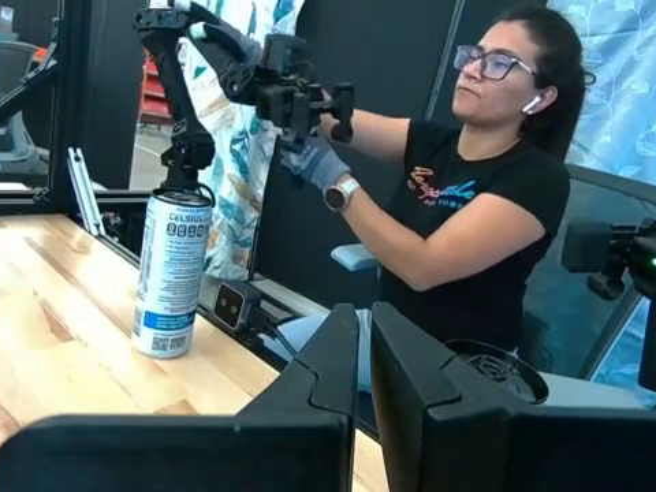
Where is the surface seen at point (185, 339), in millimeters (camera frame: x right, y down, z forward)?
(-142, 93, 436)

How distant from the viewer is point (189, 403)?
0.379 m

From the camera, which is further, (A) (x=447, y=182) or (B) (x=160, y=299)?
(A) (x=447, y=182)

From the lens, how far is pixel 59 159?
67.8 centimetres

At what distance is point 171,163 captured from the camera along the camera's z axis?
426 millimetres

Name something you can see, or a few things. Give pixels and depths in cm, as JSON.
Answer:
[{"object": "person", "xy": [480, 192], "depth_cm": 69.8}]

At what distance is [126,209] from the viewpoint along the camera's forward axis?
0.770 metres

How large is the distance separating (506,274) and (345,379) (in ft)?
2.282

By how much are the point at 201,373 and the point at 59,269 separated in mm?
263

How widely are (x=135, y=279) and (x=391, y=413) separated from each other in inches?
21.79

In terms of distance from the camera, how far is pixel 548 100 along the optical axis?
669 mm

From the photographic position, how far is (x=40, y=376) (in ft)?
1.192

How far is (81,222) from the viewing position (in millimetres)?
703

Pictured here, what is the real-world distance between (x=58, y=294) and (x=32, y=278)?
0.052 m

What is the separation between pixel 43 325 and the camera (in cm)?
42.9

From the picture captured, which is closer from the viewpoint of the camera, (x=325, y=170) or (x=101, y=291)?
(x=101, y=291)

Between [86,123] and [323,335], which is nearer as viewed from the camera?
[323,335]

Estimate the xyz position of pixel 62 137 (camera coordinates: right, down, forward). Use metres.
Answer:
(-0.407, -0.166, 0.666)
